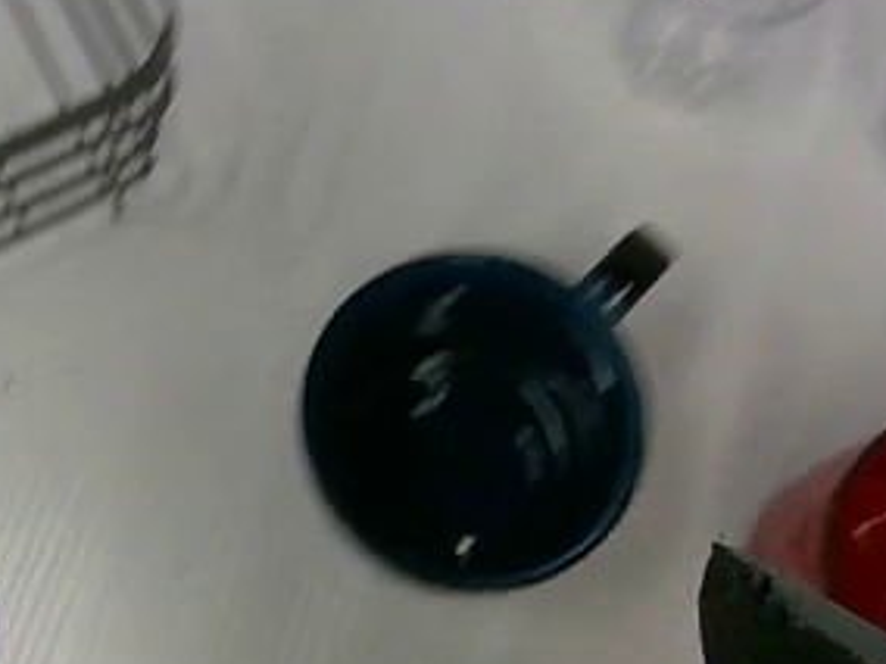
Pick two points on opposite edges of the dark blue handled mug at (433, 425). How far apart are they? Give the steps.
Real span ≈ 8.8 cm
Endpoints: (303, 440), (644, 403)
Span in pixels = sqrt((644 - 303)^2 + (440 - 403)^2) = 343 px
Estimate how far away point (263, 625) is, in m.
0.384
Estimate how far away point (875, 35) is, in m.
0.425
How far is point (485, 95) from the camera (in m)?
0.422
